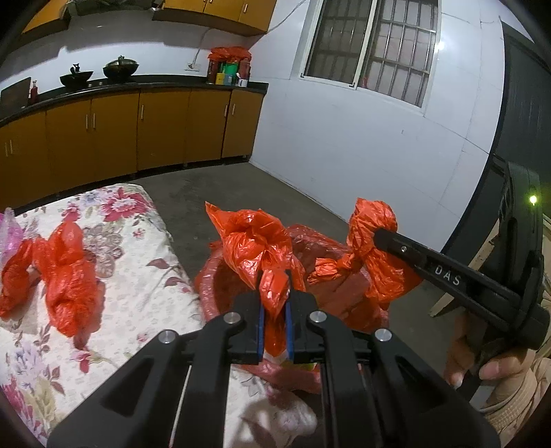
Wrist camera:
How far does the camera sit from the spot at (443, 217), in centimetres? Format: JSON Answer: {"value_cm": 100.4}
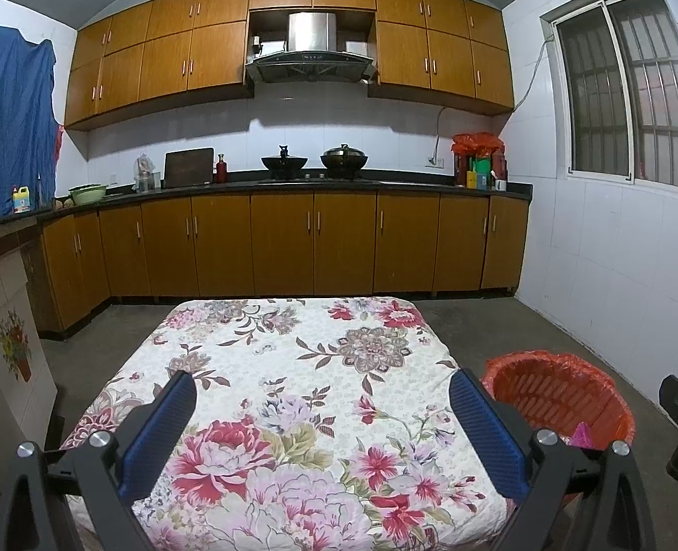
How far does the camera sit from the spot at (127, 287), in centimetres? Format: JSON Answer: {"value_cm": 179.7}
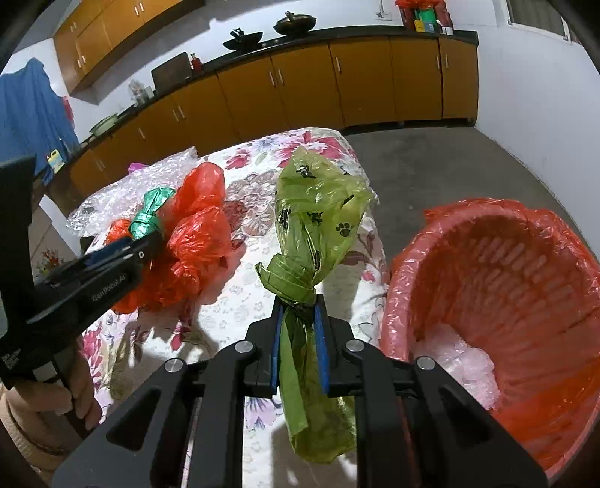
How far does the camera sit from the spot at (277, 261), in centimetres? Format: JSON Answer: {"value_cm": 11.2}
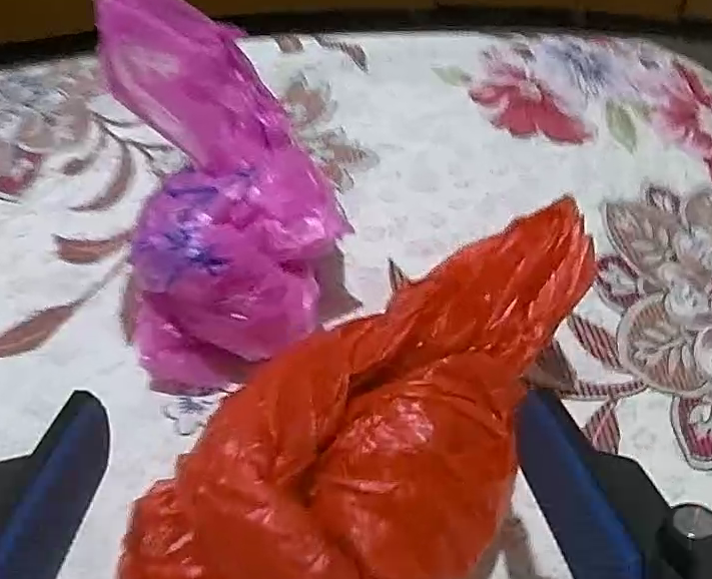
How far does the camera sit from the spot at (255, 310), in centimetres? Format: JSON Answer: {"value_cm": 16.3}
